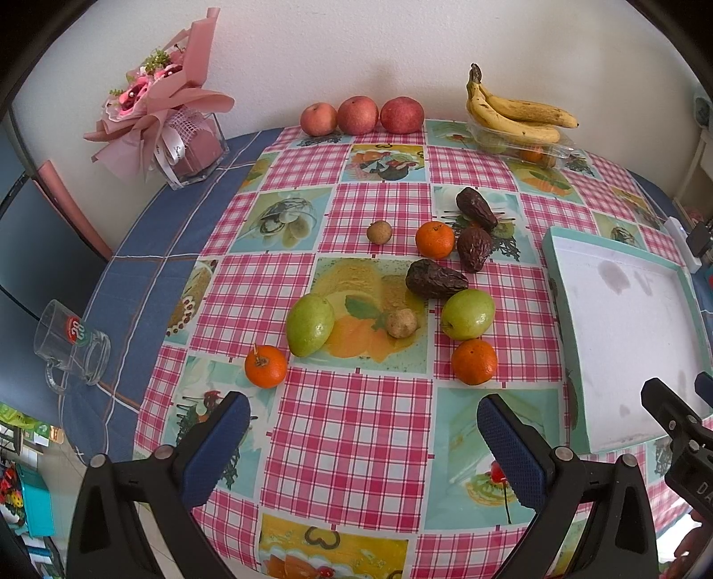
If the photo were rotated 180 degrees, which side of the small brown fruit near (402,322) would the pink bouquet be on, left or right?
right
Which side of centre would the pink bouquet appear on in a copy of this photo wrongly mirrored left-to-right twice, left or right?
left
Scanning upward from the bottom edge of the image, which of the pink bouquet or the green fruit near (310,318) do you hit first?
the green fruit
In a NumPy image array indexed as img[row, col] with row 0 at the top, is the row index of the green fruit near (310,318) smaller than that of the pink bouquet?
no
